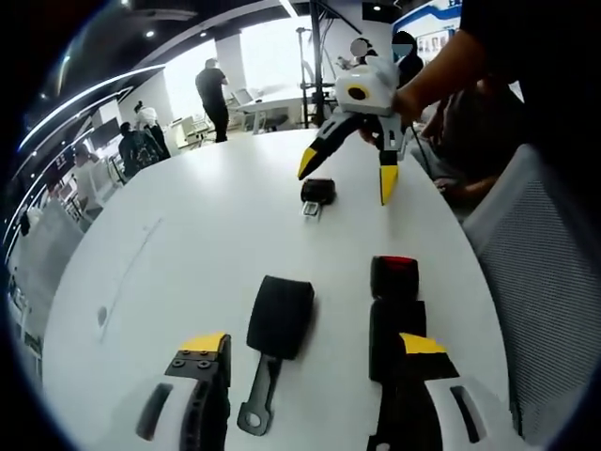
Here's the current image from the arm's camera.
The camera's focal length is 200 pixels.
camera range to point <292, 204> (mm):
308
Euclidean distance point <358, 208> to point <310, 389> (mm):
246
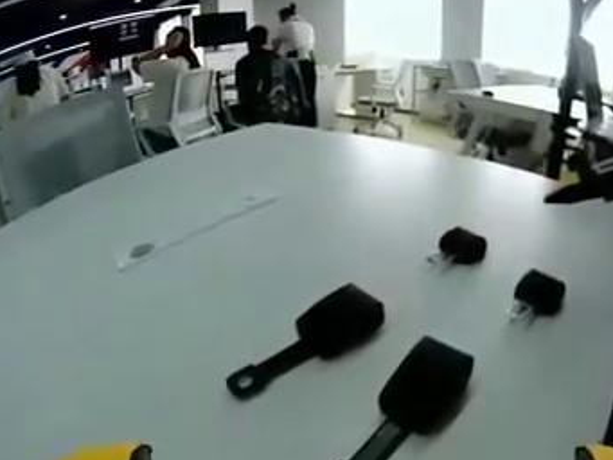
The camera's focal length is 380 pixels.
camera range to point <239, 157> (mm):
888
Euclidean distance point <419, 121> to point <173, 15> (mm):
4802
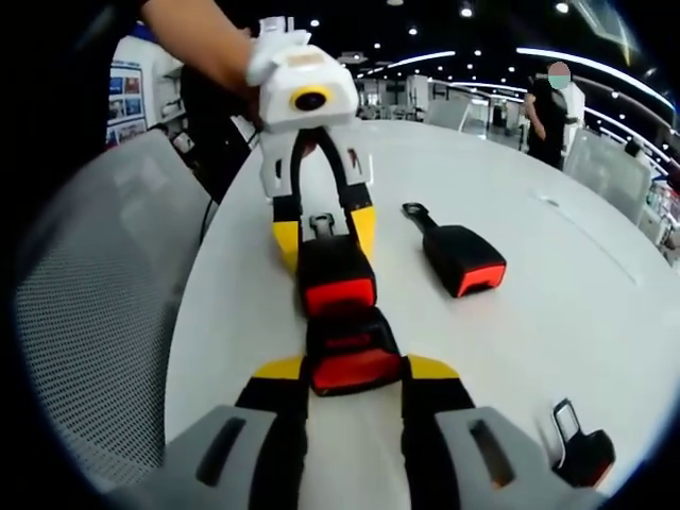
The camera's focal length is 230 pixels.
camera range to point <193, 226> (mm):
274
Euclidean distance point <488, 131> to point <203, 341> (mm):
6480
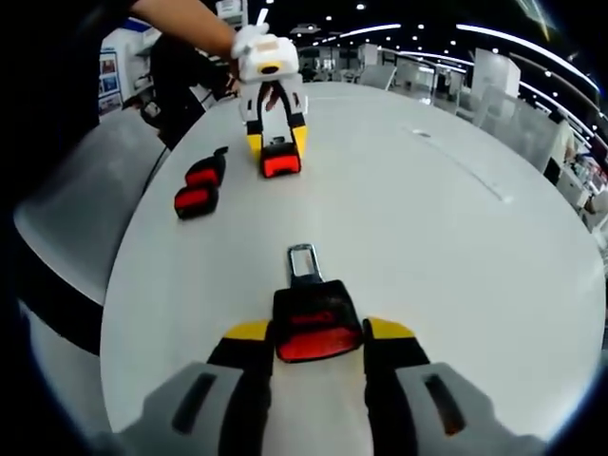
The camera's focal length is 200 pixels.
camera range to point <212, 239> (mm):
183
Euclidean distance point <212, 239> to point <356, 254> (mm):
139
